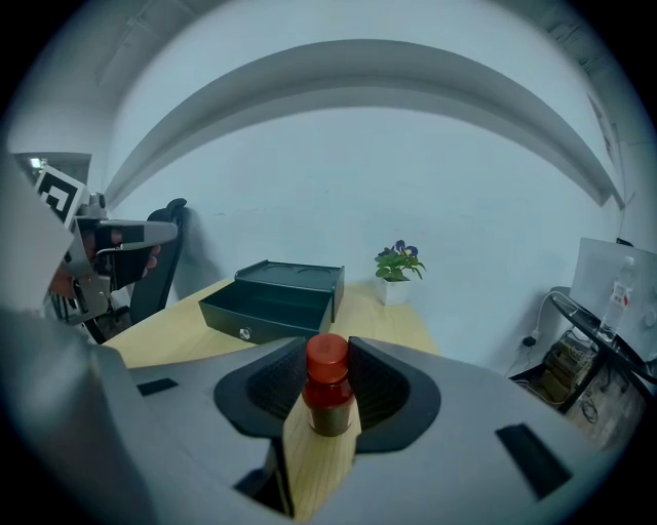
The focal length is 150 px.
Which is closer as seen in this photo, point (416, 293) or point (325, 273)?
point (325, 273)

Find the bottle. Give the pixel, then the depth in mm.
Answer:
(330, 401), 99 mm

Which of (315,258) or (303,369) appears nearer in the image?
(303,369)

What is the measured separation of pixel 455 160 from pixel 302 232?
0.570 m

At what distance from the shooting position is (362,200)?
45.1cm

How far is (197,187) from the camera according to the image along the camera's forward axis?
544 mm

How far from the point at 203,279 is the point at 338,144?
0.832 m

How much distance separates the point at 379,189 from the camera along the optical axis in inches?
17.09

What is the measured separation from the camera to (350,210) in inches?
18.29

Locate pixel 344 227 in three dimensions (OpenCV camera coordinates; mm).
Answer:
(53, -110, 479)

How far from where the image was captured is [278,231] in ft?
1.711

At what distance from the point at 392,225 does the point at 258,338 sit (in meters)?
0.455

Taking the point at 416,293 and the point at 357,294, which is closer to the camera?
the point at 357,294

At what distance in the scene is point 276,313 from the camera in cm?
32.2

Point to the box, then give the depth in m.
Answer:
(270, 307), 0.339 m

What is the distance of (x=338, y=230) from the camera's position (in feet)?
1.589

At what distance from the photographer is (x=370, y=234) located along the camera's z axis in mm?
470

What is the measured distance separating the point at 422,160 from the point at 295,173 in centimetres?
41.2

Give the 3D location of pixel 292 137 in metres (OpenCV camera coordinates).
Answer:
(-0.122, -0.425, 0.439)
